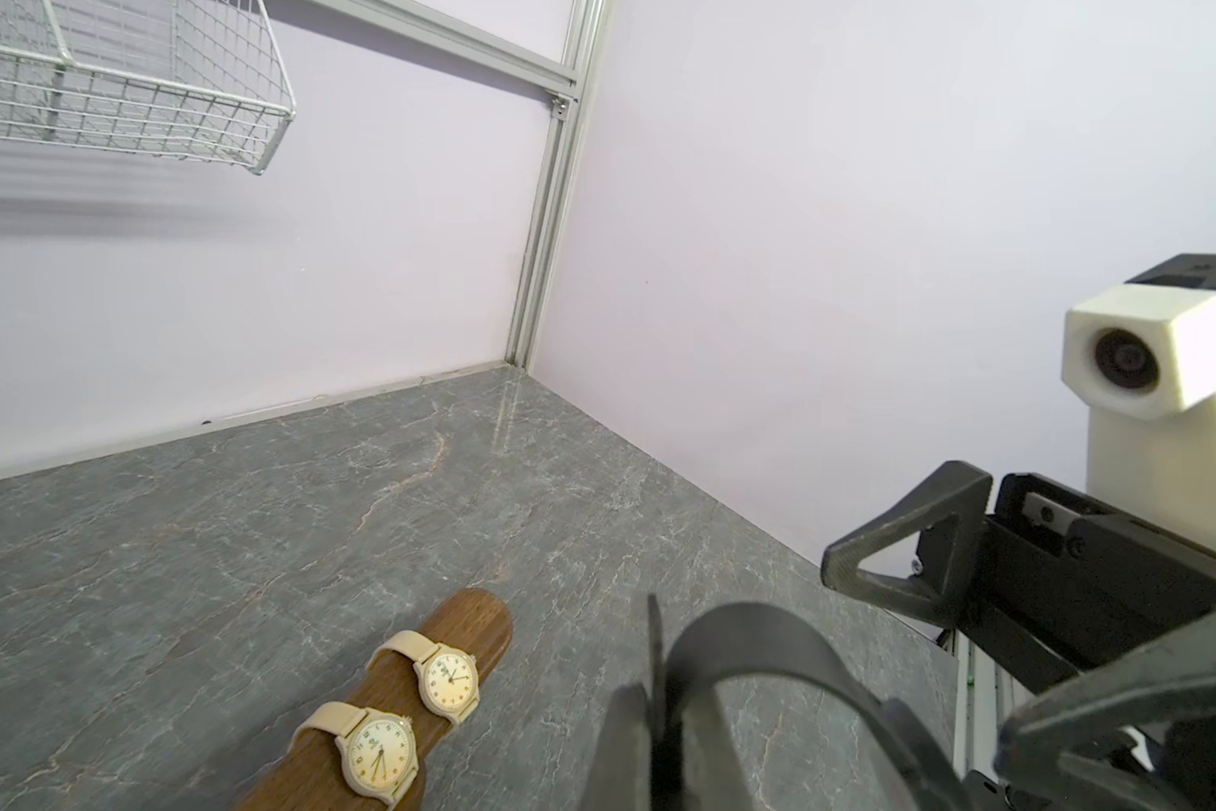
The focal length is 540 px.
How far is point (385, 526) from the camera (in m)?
0.488
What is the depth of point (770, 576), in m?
0.607
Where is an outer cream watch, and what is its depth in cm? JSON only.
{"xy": [443, 667], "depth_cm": 29.4}
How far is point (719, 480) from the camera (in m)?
0.762
